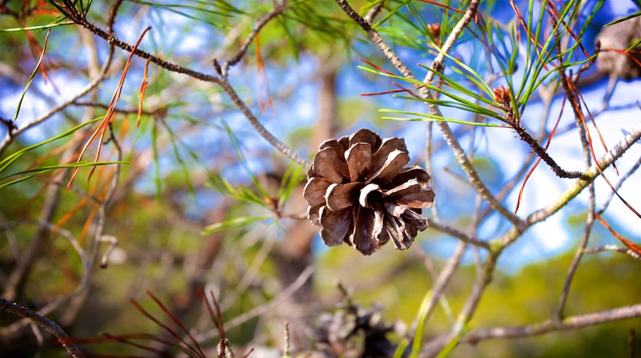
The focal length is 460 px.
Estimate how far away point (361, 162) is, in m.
0.19
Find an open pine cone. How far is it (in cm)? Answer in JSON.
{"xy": [367, 192], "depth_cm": 17.6}
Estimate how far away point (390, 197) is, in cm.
18.5
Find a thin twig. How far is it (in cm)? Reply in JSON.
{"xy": [262, 307], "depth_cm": 32.0}
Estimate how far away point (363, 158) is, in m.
0.19
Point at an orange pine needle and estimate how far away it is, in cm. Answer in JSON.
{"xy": [106, 116], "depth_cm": 17.1}
